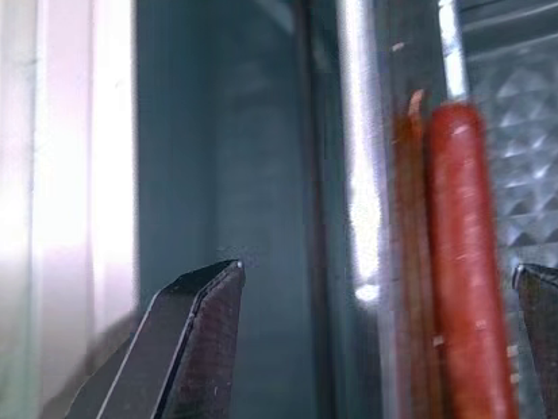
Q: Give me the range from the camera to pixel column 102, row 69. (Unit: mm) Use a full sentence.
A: From where the picture was taken, pixel column 102, row 69 is about 109 mm away.
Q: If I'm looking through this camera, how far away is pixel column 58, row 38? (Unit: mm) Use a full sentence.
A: Measured from the camera, pixel column 58, row 38 is 108 mm away.
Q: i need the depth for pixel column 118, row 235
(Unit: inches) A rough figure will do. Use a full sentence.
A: Along the camera's viewing axis, pixel column 118, row 235 is 4 in out.
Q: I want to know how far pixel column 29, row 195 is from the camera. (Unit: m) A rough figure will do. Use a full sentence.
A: Pixel column 29, row 195 sits 0.09 m from the camera.
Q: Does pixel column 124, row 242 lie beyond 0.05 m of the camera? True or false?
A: True
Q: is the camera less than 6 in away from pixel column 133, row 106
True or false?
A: True
